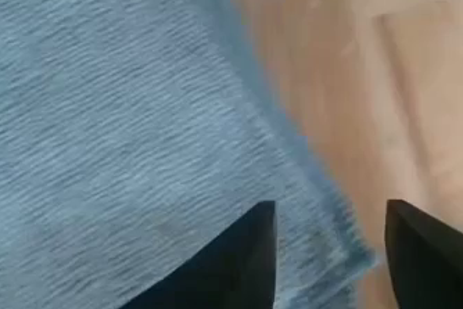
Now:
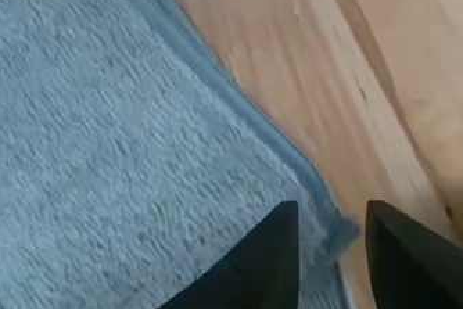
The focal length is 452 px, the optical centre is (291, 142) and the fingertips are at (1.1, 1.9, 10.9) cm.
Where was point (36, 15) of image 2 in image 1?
out of view
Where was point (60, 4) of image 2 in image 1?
out of view
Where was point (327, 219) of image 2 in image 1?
[347, 243]
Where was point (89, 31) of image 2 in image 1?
[147, 22]
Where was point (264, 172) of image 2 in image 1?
[288, 189]
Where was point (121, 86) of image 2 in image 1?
[166, 79]
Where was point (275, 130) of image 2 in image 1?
[306, 152]
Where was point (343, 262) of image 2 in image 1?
[357, 284]
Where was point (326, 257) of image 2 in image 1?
[338, 278]
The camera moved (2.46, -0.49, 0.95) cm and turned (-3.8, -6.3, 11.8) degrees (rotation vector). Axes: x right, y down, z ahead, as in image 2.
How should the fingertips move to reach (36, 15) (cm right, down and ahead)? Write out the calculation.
In image 1: out of view, so can't triangulate
Estimated depth ≈ 14.6 cm
Right of the camera = (x - centre x) · depth / focal length = (36 - 291) · 14.6 / 452 = -8.2 cm
Down from the camera = (y - centre y) · depth / focal length = (15 - 142) · 14.6 / 452 = -4.1 cm
Offset = (right, down, depth) - fingertips = (-8.2, -4.1, 14.6) - (1.1, 1.9, 10.9) = (-9.3, -6.0, 3.7) cm
Between the fingers? no
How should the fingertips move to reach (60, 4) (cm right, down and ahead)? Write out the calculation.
In image 1: out of view, so can't triangulate
Estimated depth ≈ 14.5 cm
Right of the camera = (x - centre x) · depth / focal length = (60 - 291) · 14.5 / 452 = -7.4 cm
Down from the camera = (y - centre y) · depth / focal length = (4 - 142) · 14.5 / 452 = -4.4 cm
Offset = (right, down, depth) - fingertips = (-7.4, -4.4, 14.5) - (1.1, 1.9, 10.9) = (-8.5, -6.3, 3.6) cm
Between the fingers? no
